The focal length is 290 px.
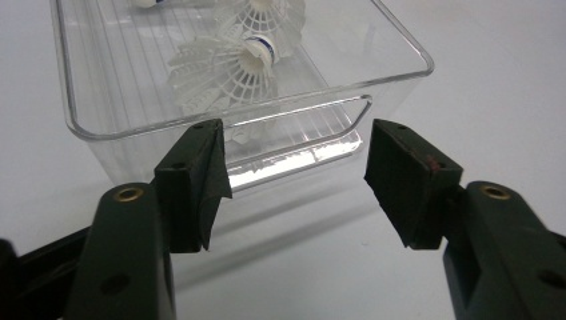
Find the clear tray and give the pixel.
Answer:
(401, 63)

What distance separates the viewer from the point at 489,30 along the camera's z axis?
13.37 inches

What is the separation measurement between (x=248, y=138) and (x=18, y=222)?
0.125 metres

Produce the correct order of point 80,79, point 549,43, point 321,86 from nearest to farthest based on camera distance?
point 80,79
point 321,86
point 549,43

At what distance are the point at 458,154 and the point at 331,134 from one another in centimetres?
10.5

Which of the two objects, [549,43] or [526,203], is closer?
[526,203]

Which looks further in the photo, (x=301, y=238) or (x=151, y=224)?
(x=301, y=238)

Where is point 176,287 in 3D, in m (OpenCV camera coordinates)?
(-0.052, 0.061, 0.139)

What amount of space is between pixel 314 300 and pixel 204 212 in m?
0.094

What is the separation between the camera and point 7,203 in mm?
141

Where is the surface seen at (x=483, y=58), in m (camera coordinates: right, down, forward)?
(0.213, -0.111, 0.305)

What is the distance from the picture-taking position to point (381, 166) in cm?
10.1

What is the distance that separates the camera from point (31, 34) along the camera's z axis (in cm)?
19.4

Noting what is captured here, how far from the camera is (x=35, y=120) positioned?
165 mm

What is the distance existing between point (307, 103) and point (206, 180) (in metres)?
0.054

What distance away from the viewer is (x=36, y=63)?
18.4 centimetres

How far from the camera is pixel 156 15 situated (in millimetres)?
230

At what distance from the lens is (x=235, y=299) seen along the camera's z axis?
0.465 ft
